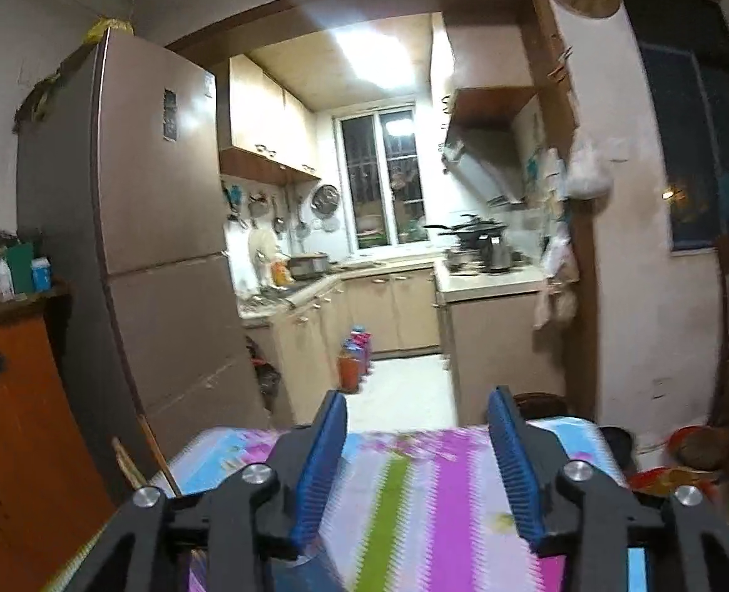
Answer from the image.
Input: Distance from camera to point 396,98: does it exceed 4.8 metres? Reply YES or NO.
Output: NO.
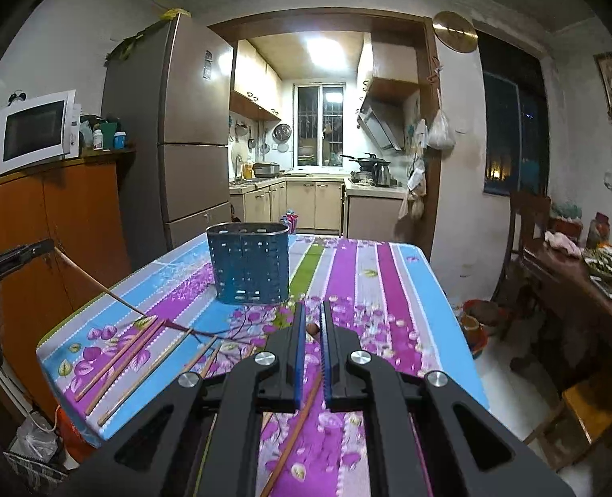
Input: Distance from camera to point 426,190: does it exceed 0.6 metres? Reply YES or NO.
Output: YES.
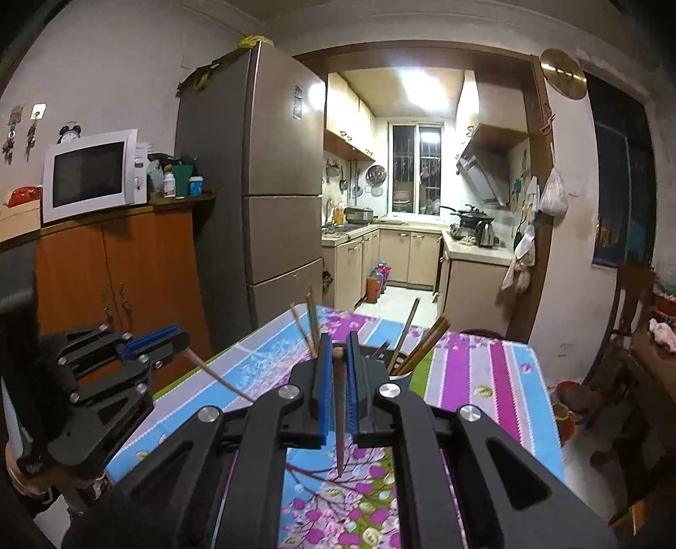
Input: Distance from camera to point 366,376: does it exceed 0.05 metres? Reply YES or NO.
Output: YES.
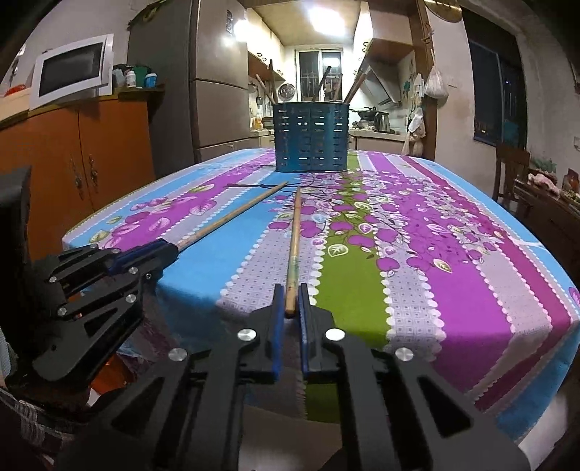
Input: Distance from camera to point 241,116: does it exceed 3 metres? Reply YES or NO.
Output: NO.
